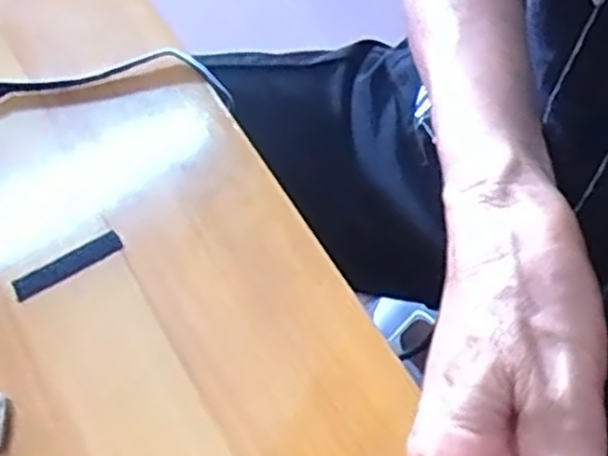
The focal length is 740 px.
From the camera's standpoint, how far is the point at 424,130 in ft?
1.218

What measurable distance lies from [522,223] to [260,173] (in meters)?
0.155

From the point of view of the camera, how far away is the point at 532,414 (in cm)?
19.4

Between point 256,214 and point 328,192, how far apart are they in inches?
5.80

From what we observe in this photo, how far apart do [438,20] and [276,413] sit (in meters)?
0.169

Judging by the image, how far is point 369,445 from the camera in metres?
0.293

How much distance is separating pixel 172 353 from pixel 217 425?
37 millimetres

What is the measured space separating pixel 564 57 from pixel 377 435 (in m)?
0.158

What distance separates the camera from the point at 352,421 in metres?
0.296

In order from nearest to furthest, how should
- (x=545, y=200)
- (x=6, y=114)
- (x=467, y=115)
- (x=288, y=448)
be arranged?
(x=545, y=200) → (x=467, y=115) → (x=288, y=448) → (x=6, y=114)

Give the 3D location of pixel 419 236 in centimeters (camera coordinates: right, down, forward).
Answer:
(8.0, 0.5, 51.2)

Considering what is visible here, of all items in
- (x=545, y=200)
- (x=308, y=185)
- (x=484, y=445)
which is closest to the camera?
(x=484, y=445)

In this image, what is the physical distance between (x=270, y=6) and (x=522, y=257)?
1.649 metres

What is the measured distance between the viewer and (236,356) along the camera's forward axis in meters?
0.316

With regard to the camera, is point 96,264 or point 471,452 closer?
point 471,452

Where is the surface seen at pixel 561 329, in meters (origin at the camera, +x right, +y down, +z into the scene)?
(0.070, 0.027, 0.199)

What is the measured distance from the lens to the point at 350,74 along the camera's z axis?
0.481 m

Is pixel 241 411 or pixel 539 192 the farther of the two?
pixel 241 411

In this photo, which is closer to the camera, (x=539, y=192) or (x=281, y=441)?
(x=539, y=192)

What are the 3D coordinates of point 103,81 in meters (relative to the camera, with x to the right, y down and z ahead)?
(-0.098, -0.073, 0.372)

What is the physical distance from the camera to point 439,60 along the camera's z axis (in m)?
0.280

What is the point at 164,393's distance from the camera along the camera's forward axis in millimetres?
311

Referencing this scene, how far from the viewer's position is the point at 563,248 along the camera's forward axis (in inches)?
8.24
